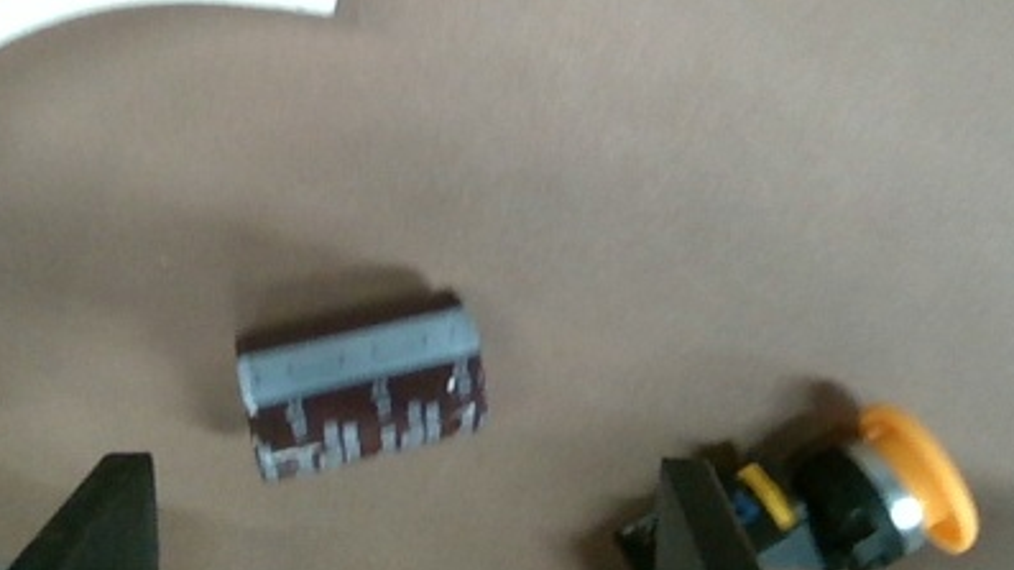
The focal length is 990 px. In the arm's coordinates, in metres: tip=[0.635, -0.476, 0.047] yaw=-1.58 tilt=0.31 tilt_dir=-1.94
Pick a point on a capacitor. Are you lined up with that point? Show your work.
Capacitor: at (366, 384)
Going straight down, the gripper lands at: (372, 449)
Error right in the image ≈ 0.000 m
Error up in the image ≈ 0.014 m
Image right, in the arm's axes = (cos(yaw), sin(yaw)) = (cos(-1.58), sin(-1.58)) = (-0.009, -1.000)
Image up, in the arm's axes = (-sin(yaw), cos(yaw)) = (1.000, -0.009)
Move = error right × image right + error up × image up = 0.000 × (-0.009, -1.000) + 0.014 × (1.000, -0.009) = (0.014, 0.000) m
Goal = tip + move = (0.635, -0.476) + (0.014, 0.000) = (0.649, -0.476) m
Distance to move = √(0.014² + 0.000²) = 0.014 m
Lined up (within 0.02 m)? 0.014 < 0.02, so yes
